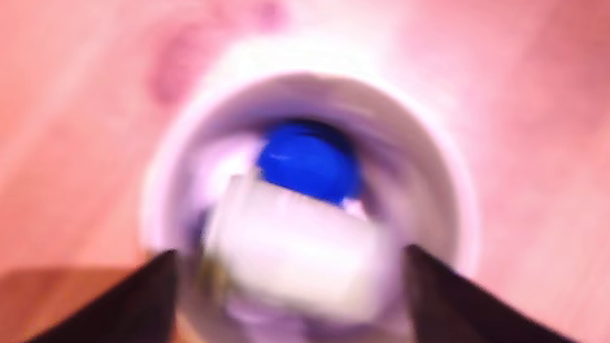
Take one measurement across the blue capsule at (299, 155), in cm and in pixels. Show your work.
Physical size ~ 3.6 cm
Edge pixels: (266, 144), (360, 177)
Size in pixels = sqrt((360 - 266)**2 + (177 - 144)**2) = 100 px
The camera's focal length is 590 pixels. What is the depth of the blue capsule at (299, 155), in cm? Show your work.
Distance from the camera = focal length * physical size / size in pixels = 590 * 3.6 / 100 = 21.2 cm
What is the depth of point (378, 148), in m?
0.195
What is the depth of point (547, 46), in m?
0.237
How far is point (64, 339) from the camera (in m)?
0.093
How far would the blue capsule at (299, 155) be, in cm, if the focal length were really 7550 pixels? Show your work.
Distance from the camera = focal length * physical size / size in pixels = 7550 * 3.6 / 100 = 271.8 cm
